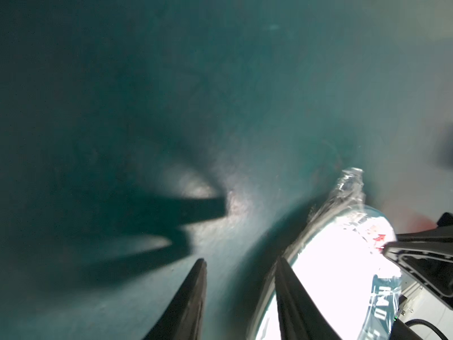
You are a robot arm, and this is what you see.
How far do the fingertips need to slide left or right to match up with the plastic wrap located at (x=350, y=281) in millimeters?
Probably 114 mm right.
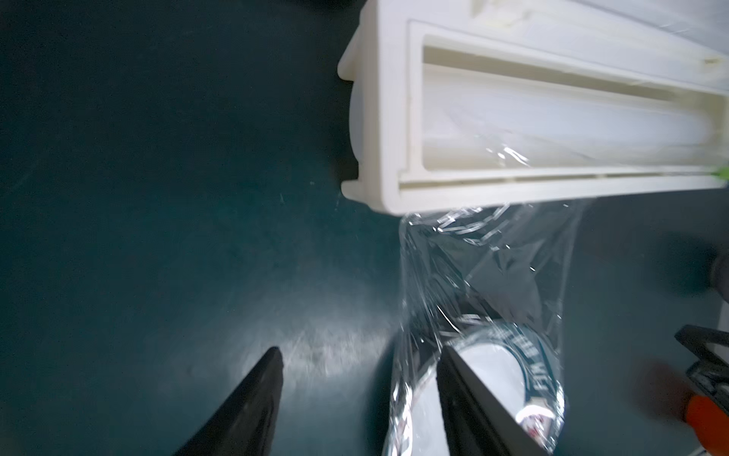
How far do the fingertips need to slide left or right to match up with the plastic wrap located at (x=484, y=260) in millimeters?
Probably 110 mm right.
